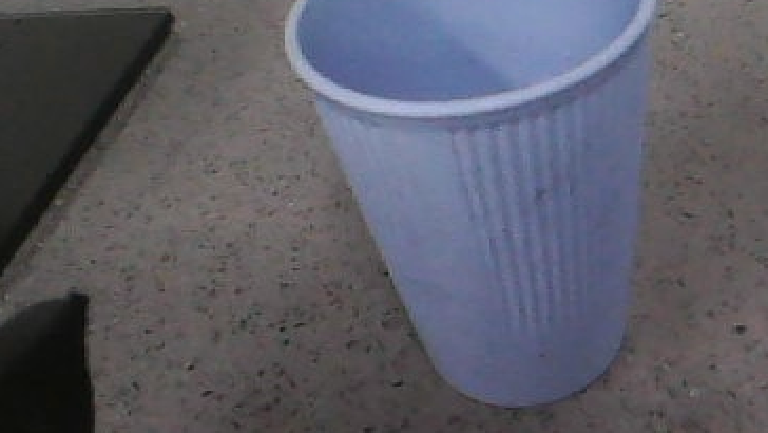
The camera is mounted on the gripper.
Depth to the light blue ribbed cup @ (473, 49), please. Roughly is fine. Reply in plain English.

That's 27 cm.

